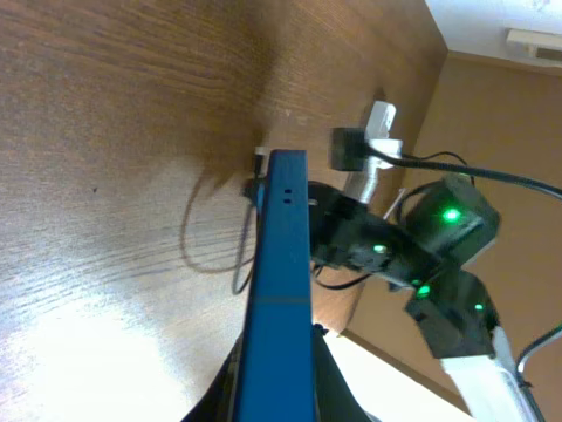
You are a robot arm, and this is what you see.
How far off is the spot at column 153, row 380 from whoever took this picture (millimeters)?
402 millimeters

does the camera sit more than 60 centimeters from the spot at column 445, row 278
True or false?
false

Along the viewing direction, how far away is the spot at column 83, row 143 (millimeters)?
245 millimeters

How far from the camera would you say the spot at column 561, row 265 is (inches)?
32.2 inches

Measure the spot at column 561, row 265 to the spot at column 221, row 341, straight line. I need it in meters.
0.769 meters

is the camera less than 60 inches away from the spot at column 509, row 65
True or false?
true

